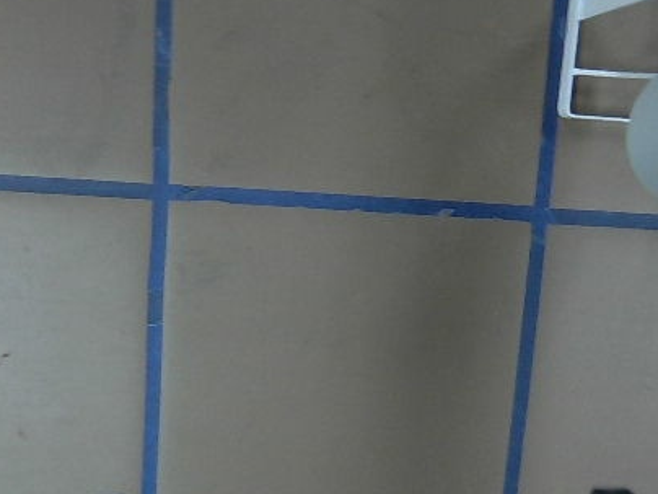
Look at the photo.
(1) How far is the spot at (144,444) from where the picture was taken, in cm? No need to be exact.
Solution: The camera sees the spot at (144,444) at a depth of 49 cm.
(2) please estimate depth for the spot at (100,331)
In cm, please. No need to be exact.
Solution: Seen from the camera, the spot at (100,331) lies at a depth of 48 cm.
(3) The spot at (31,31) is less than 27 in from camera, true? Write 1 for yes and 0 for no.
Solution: 1
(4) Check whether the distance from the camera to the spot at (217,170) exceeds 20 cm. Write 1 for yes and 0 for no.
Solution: 1
